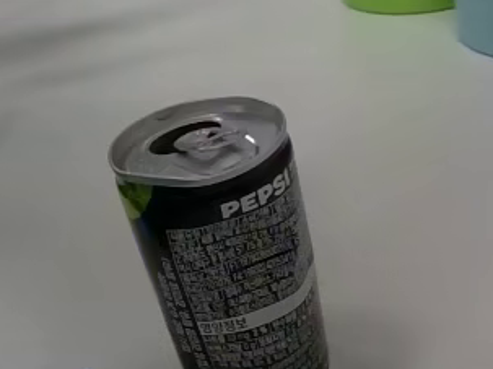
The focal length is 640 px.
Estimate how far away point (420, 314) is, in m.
0.262
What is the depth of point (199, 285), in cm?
18.7
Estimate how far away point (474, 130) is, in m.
0.388
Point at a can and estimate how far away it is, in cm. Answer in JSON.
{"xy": [226, 264], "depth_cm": 18.7}
